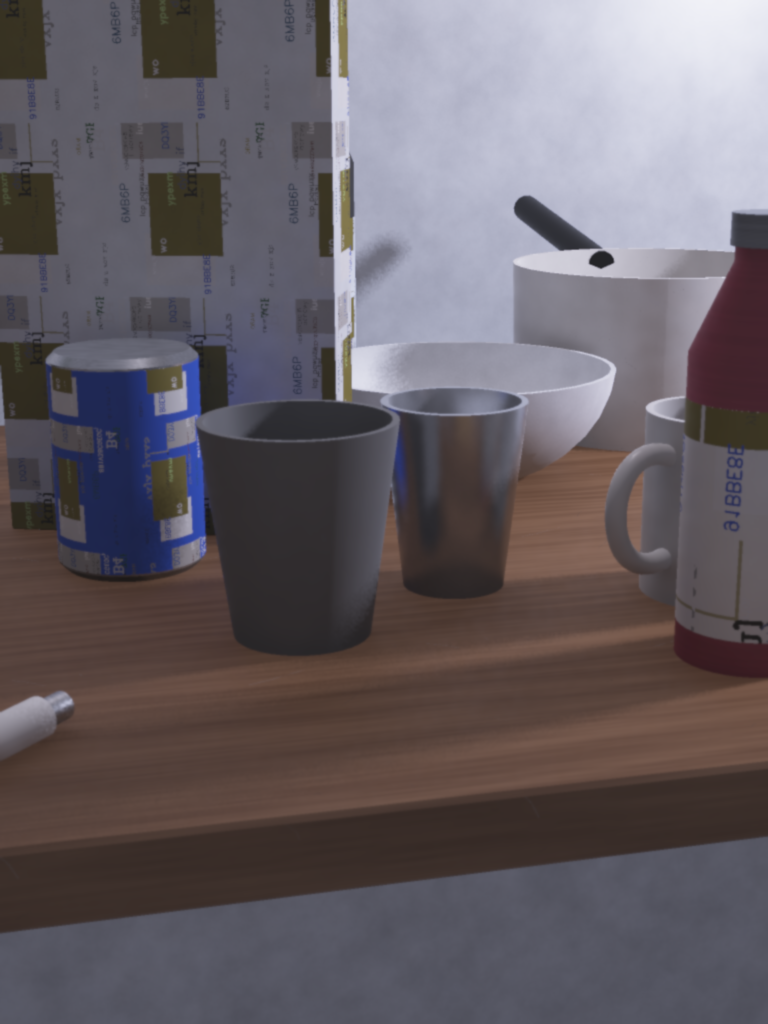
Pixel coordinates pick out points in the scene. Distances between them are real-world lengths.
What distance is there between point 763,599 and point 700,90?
36.86 inches

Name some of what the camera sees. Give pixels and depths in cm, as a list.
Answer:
- can [126,458]: 71.7 cm

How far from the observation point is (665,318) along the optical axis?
97.0cm

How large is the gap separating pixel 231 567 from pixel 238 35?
0.916ft

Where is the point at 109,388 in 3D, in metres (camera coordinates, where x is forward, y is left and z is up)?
(0.707, 0.129, 0.058)

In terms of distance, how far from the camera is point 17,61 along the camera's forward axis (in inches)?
29.93

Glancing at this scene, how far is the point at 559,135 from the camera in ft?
4.590

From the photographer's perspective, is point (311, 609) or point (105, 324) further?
point (105, 324)

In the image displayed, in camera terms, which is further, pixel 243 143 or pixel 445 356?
pixel 445 356

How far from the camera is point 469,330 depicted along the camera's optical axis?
142.8 cm

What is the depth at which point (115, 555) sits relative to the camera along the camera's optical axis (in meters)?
0.729

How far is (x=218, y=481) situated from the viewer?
0.624m

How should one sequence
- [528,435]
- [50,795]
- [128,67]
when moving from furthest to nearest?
1. [528,435]
2. [128,67]
3. [50,795]

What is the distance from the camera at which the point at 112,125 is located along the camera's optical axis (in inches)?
30.01

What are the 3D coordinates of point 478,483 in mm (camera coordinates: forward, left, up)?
(689, -43, 13)

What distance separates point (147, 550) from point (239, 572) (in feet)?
0.366

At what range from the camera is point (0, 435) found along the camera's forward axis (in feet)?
3.476

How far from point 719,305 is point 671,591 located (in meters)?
0.157
